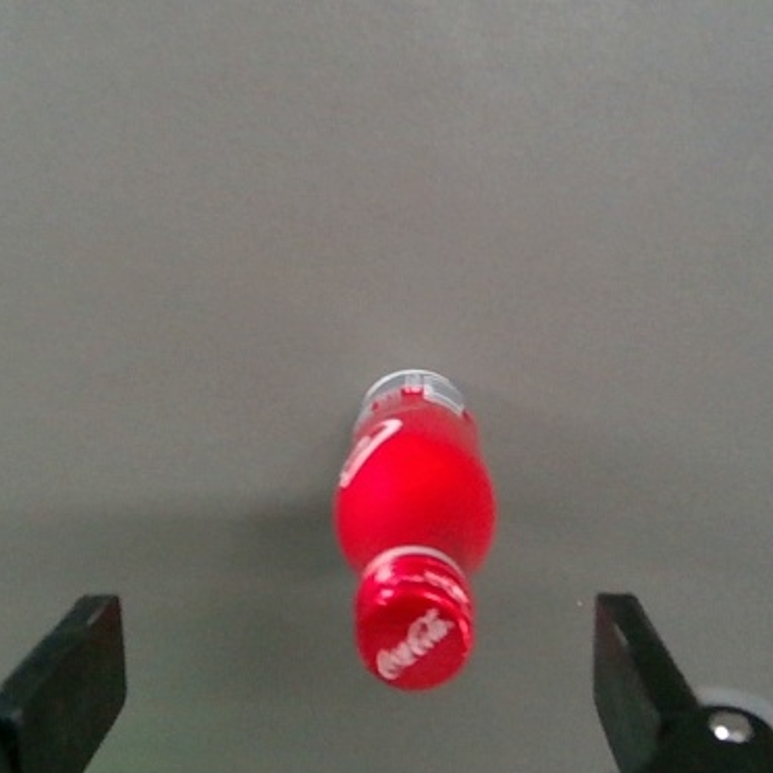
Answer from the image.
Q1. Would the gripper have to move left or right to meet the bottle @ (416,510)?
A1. That's right.

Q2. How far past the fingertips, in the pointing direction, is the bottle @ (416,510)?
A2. Still 5.8 centimeters.

